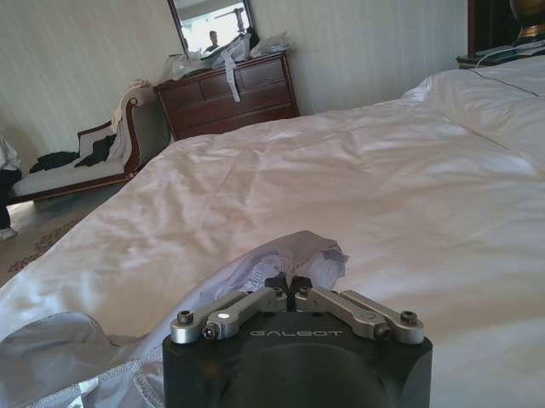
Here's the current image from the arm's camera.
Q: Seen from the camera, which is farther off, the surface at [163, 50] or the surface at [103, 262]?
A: surface at [163, 50]
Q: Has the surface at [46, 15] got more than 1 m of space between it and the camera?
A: yes
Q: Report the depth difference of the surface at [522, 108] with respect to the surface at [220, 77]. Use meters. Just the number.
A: -2.11
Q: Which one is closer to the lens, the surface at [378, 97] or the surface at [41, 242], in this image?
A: surface at [41, 242]
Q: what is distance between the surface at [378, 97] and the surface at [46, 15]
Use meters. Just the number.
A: 3.28
